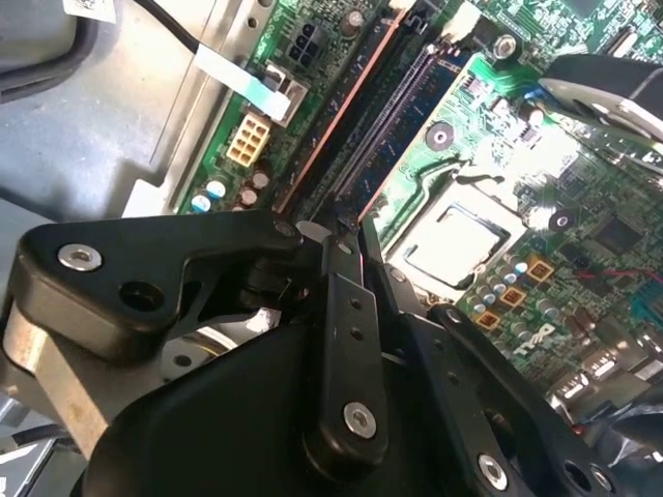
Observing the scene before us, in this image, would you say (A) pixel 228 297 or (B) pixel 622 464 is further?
(B) pixel 622 464

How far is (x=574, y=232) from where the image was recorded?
19.6cm

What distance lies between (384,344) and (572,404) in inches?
8.30

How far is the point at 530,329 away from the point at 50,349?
0.746ft

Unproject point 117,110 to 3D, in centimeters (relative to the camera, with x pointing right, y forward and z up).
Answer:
(-9.4, 17.9, 6.1)

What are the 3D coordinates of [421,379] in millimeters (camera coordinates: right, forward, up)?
(18, 83, -27)

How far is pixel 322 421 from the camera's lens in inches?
2.37

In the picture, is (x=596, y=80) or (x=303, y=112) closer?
(x=596, y=80)

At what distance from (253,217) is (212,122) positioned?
0.086 meters

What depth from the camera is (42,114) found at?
0.179m

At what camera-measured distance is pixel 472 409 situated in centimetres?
7.7

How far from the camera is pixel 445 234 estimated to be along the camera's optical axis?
0.624 feet

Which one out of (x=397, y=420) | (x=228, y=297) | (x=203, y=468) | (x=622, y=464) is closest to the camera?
(x=203, y=468)

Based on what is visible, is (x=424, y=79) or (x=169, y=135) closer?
(x=424, y=79)

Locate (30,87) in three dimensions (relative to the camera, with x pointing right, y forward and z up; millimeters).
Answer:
(-122, 166, 66)

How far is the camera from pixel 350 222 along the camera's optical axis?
146 millimetres

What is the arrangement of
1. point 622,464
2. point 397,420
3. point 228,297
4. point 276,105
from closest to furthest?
point 397,420, point 228,297, point 276,105, point 622,464

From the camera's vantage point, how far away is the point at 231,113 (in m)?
0.164

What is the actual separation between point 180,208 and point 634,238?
21.7 centimetres

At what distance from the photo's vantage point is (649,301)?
0.690 ft

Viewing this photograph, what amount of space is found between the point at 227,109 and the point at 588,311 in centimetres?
21.2

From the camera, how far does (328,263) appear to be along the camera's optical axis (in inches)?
4.41

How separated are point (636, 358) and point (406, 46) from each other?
0.192m
